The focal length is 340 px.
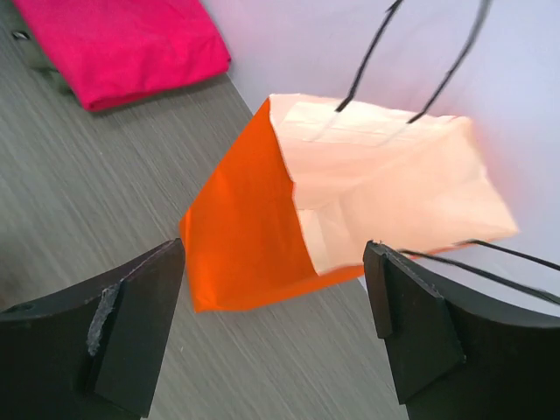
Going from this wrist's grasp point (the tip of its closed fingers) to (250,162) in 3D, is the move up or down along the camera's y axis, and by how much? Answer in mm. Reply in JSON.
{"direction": "up", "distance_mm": 49}

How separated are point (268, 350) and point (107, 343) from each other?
370 mm

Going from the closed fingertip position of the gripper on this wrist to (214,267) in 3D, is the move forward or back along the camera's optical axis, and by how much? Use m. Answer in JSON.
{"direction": "forward", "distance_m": 0.154}

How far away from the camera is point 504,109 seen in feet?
0.961

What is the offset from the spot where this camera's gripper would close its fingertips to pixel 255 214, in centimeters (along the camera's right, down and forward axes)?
(-1.4, -1.5, 8.0)

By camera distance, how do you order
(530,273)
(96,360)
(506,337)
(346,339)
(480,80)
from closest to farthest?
(506,337)
(96,360)
(480,80)
(530,273)
(346,339)

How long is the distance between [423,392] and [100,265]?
1.182 feet

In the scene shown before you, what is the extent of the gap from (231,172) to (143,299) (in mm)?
154

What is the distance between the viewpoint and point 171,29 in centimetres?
43.1

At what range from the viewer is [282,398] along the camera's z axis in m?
0.416

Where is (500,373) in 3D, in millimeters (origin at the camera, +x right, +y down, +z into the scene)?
(40, 30, 62)

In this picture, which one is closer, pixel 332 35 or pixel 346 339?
pixel 332 35

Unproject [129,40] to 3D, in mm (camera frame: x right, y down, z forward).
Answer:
(-177, -196, 394)

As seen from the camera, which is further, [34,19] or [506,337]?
[34,19]

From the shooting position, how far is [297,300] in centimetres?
46.5

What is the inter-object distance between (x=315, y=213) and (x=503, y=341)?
0.392m

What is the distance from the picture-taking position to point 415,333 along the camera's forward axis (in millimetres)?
101

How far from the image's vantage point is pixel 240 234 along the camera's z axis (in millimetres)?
253

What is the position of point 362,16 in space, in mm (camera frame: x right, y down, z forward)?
(82, -195, 343)

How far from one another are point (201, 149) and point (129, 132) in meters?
0.092

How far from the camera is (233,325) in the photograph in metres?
0.415

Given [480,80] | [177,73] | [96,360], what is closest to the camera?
[96,360]

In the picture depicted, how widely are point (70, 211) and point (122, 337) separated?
1.096 feet

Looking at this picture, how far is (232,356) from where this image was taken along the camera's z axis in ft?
1.324

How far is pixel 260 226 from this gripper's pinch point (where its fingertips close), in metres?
0.079

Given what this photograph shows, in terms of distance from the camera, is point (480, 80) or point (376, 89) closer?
point (480, 80)

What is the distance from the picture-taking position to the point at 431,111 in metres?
0.338
